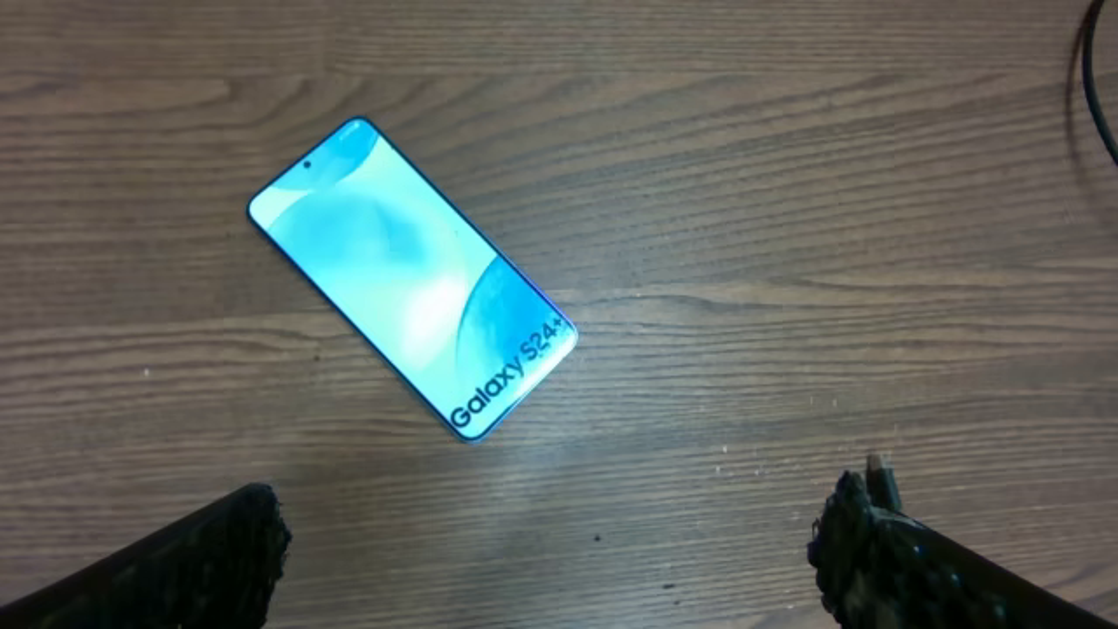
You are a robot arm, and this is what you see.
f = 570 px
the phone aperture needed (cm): 7
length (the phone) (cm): 16
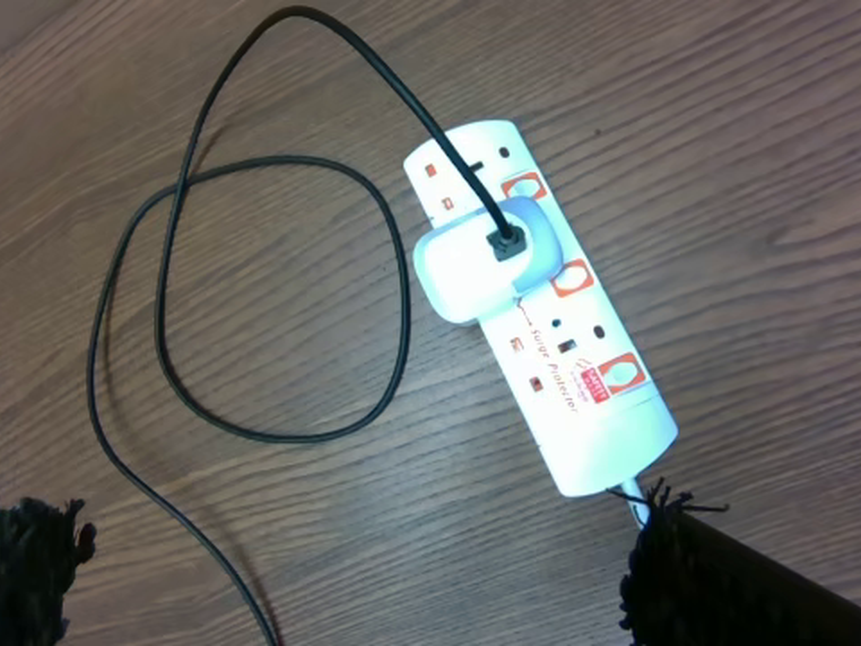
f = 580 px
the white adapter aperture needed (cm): 5
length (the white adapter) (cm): 7
